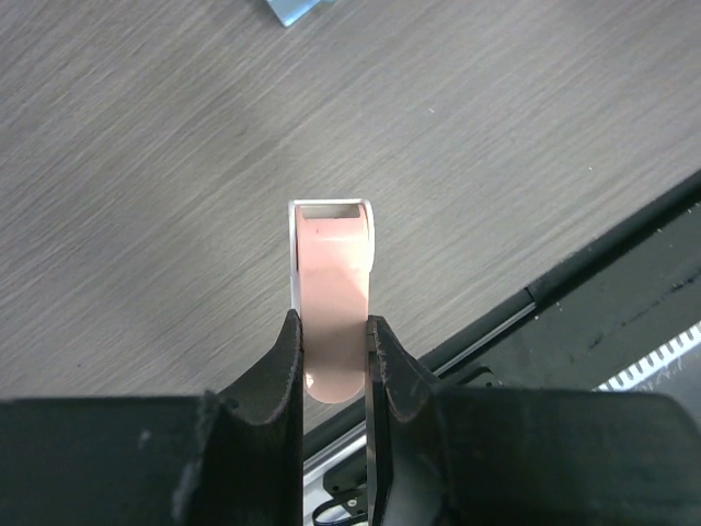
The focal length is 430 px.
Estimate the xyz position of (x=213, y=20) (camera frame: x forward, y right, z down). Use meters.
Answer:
(0.307, -0.100, -0.176)

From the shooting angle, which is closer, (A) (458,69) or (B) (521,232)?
(A) (458,69)

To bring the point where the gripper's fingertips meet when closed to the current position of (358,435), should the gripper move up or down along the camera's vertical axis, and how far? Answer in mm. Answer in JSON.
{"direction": "down", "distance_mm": 140}

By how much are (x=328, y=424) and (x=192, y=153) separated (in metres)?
0.268

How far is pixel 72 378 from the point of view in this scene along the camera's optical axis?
0.380 meters

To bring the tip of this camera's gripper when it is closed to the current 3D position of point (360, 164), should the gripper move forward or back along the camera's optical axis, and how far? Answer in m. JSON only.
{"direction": "forward", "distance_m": 0.194}

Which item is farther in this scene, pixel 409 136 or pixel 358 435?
pixel 358 435

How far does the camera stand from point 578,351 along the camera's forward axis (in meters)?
0.404

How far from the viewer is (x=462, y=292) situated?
0.381 meters

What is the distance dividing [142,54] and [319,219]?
26.7cm

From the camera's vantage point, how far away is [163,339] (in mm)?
374

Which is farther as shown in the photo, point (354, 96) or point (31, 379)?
point (31, 379)

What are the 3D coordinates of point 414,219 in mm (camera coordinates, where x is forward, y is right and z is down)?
(359, 53, -38)

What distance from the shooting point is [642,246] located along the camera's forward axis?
0.379 metres

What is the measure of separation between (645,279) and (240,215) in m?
0.364

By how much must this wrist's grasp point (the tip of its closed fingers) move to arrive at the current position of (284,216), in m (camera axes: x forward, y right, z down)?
(0.201, -0.051, -0.058)

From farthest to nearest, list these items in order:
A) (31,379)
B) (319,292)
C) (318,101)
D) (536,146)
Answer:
(31,379), (536,146), (318,101), (319,292)

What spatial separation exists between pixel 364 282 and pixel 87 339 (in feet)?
1.105

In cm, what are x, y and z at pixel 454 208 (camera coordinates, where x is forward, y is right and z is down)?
(35.9, 8.5, -4.7)

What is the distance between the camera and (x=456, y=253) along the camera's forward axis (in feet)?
1.215

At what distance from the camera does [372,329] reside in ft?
0.413

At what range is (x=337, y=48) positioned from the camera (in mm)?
318

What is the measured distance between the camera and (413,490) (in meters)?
0.064

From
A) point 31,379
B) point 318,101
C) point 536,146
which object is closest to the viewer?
point 318,101

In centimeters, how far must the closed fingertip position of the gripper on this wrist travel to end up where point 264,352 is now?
23.9

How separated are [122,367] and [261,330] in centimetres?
13.0

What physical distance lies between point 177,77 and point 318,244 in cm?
25.8
